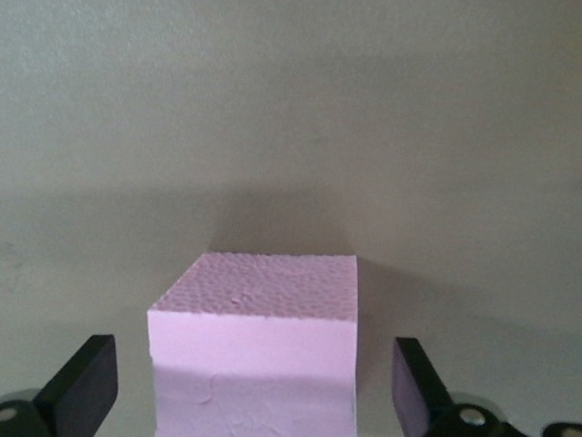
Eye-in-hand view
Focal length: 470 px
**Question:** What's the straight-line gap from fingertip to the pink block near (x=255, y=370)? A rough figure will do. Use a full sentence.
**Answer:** The gap between the jaw tips and the pink block near (x=255, y=370) is about 0.04 m.

